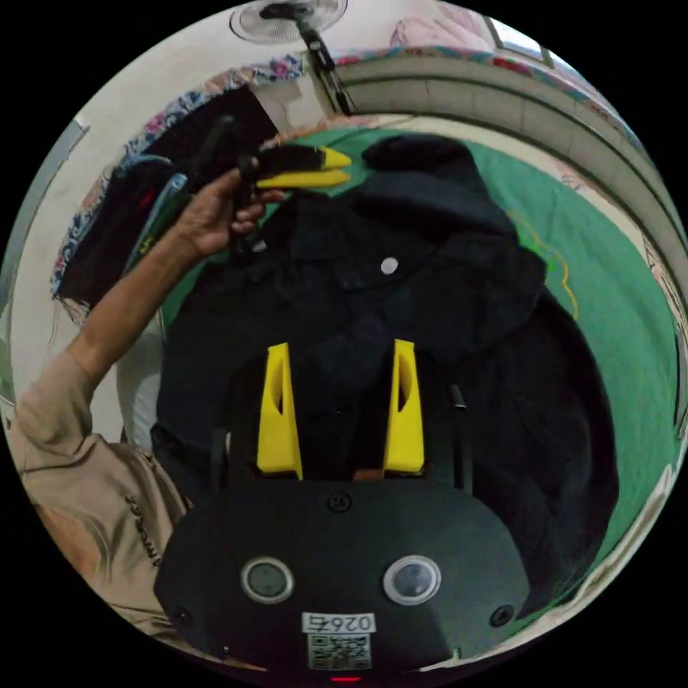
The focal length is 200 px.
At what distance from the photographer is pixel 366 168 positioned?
0.317 meters
